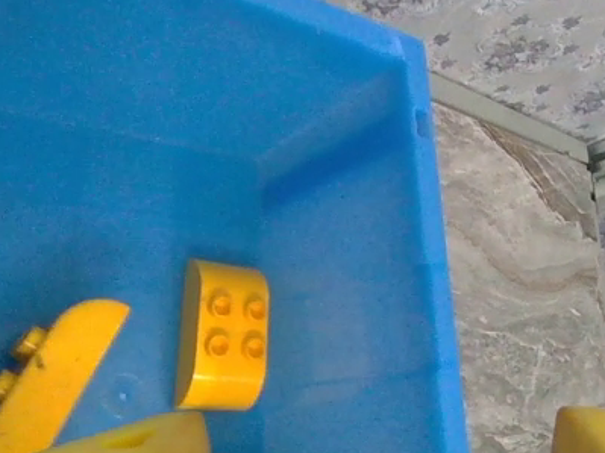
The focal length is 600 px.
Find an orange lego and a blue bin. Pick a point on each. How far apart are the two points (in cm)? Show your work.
Orange lego: at (222, 361), depth ≈ 24.1 cm
Blue bin: at (144, 108), depth ≈ 24.0 cm
Gap in the image plane ≈ 10.7 cm
Depth gap = 24.1 − 24.0 = 0.1 cm
Straight-line distance = √(gap in the image plane² + depth gap²) = √(10.7² + 0.1²) = 10.7 cm
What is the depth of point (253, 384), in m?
0.248
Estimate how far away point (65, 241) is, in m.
0.233
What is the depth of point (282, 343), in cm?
26.5
